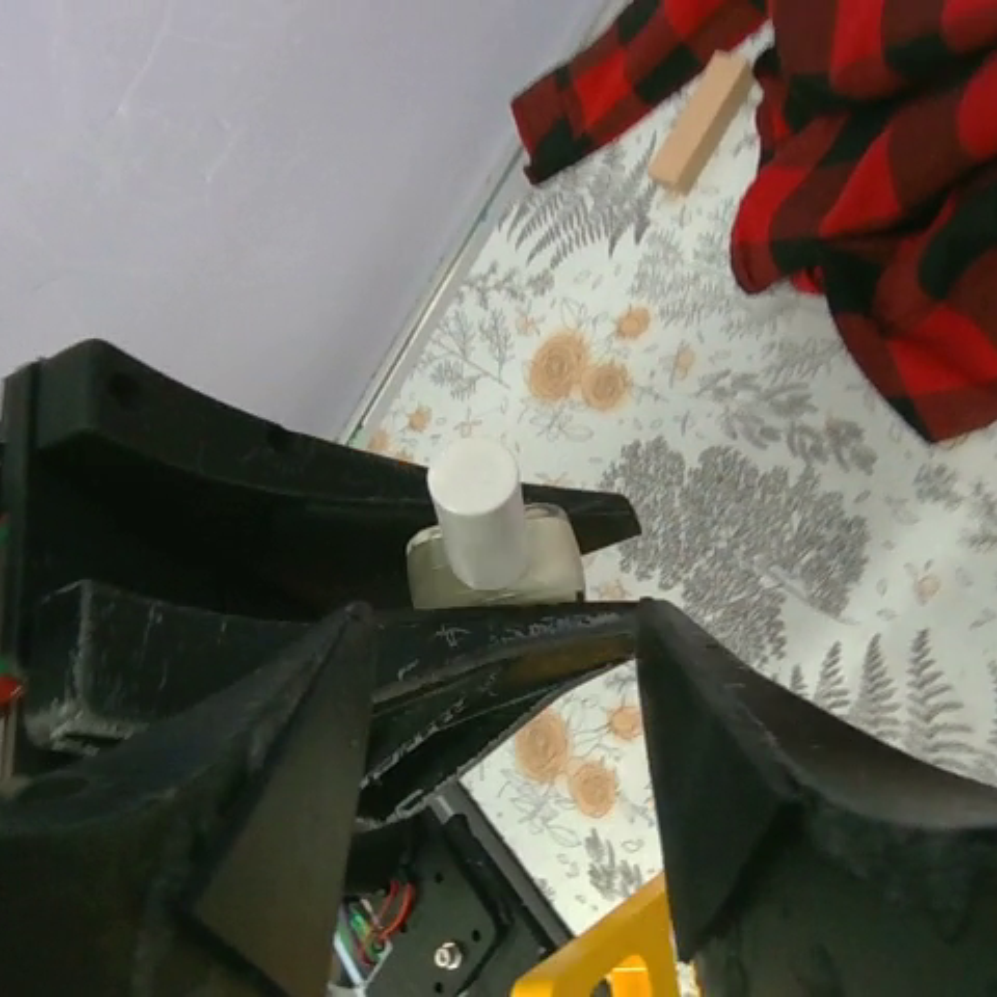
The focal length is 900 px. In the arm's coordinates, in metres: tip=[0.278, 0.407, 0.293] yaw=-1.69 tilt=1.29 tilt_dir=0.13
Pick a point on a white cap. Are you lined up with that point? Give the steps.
White cap: at (470, 478)
Going straight down, the gripper lands at: (979, 728)
Gap right in the picture: about -0.007 m
Gap up in the picture: about 0.026 m
Picture right, in the arm's axes = (cos(yaw), sin(yaw)) = (cos(-1.69), sin(-1.69)) = (-0.119, -0.993)
Picture up, in the arm's axes = (-sin(yaw), cos(yaw)) = (0.993, -0.119)
Move = gap right * picture right + gap up * picture up = -0.007 * (-0.119, -0.993) + 0.026 * (0.993, -0.119) = (0.027, 0.004) m
Target = tip + move = (0.278, 0.407) + (0.027, 0.004) = (0.305, 0.411) m
Length of the move = sqrt(0.027^2 + 0.004^2) = 0.027 m
Lined up (within 0.02 m)? 0.027 >= 0.02, so no
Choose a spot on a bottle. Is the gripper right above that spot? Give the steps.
Bottle: at (495, 559)
Going straight down, the gripper lands at: (979, 728)
Gap right in the picture: about -0.014 m
Gap up in the picture: about 0.015 m
Picture right, in the arm's axes = (cos(yaw), sin(yaw)) = (cos(-1.69), sin(-1.69)) = (-0.119, -0.993)
Picture up, in the arm's axes = (-sin(yaw), cos(yaw)) = (0.993, -0.119)
Move = gap right * picture right + gap up * picture up = -0.014 * (-0.119, -0.993) + 0.015 * (0.993, -0.119) = (0.017, 0.012) m
Target = tip + move = (0.278, 0.407) + (0.017, 0.012) = (0.295, 0.419) m
Length of the move = sqrt(0.017^2 + 0.012^2) = 0.021 m
Lined up (within 0.02 m)? 0.021 >= 0.02, so no
